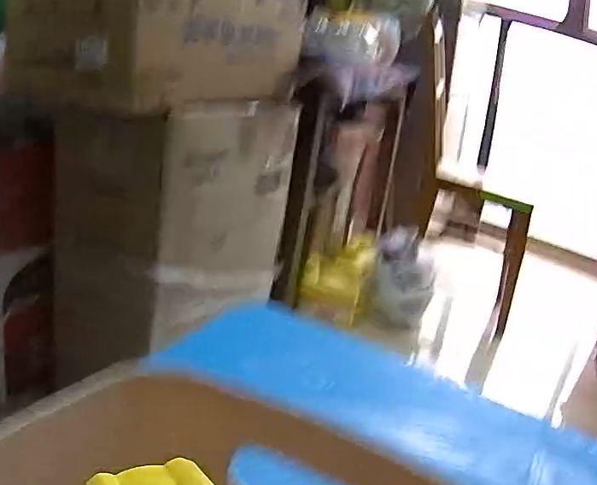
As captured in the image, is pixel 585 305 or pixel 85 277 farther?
pixel 585 305

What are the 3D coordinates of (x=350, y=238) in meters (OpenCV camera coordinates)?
(0.146, -0.014, 1.791)

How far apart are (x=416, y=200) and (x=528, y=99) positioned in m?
1.260

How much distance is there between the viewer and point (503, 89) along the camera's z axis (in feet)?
9.464

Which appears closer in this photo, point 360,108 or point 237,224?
point 237,224

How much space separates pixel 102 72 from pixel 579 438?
28.48 inches

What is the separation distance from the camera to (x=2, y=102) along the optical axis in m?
0.978

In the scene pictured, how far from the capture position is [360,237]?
6.007 feet

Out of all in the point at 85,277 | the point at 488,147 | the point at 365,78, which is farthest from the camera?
the point at 488,147

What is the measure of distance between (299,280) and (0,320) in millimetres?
679

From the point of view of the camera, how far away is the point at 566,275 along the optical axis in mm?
2707

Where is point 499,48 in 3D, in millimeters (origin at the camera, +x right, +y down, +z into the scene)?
(969, -950, 2840)

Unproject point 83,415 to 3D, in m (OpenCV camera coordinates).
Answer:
(-0.099, 0.079, 0.274)

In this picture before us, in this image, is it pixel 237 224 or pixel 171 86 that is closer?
pixel 171 86

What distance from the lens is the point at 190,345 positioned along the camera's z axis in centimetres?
57.9

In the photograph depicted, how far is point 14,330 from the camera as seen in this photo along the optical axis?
3.542 feet

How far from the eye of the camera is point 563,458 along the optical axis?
1.693 ft

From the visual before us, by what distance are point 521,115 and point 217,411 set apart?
2901mm

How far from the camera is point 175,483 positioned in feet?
0.368

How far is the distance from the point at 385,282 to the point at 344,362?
3.837ft

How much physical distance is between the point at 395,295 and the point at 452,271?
58.4cm

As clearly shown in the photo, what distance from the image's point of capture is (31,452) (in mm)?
247

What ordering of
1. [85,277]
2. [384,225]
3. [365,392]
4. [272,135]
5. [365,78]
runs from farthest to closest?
[384,225], [365,78], [272,135], [85,277], [365,392]
